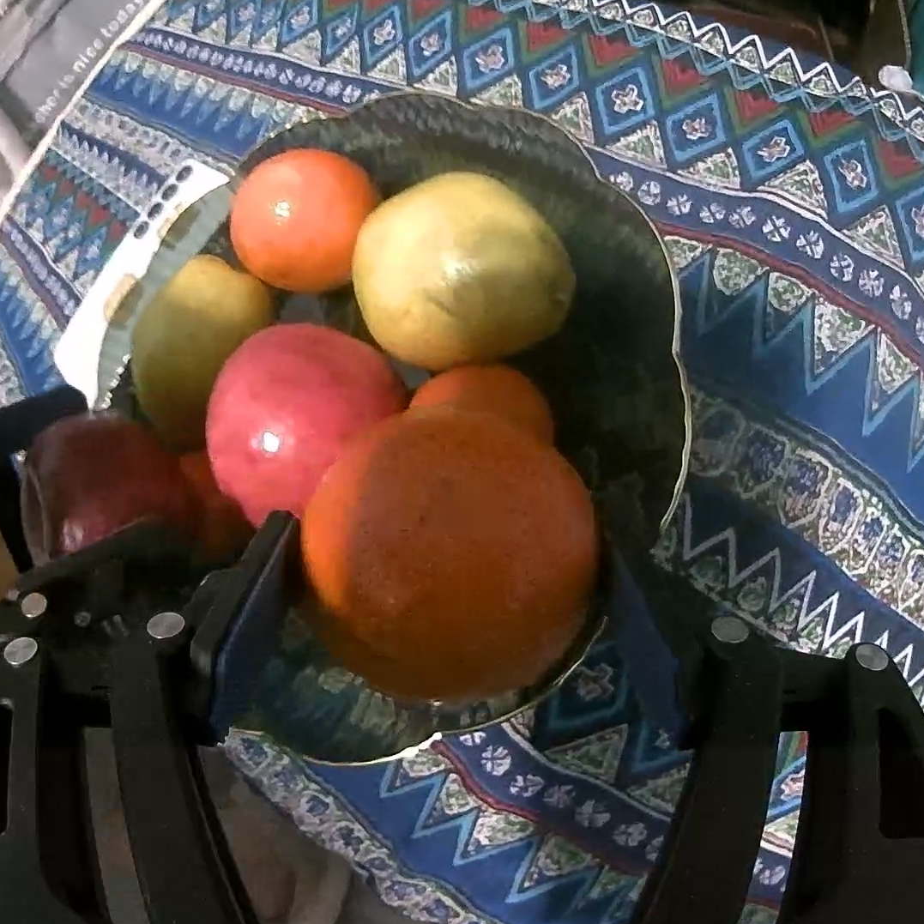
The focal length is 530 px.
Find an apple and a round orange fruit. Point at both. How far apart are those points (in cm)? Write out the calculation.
Apple: at (297, 389), depth ~ 14.6 cm
Round orange fruit: at (498, 389), depth ~ 15.3 cm
Offset across the image ~ 5.7 cm
Depth offset = 15.3 - 14.6 = 0.7 cm
Straight-line distance = sqrt(offset across the image**2 + depth offset**2) = sqrt(5.7**2 + 0.7**2) = 5.7 cm
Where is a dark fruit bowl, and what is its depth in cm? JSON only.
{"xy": [588, 382], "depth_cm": 16.2}
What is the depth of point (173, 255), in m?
0.26
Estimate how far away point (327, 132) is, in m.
0.20
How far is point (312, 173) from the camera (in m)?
0.18
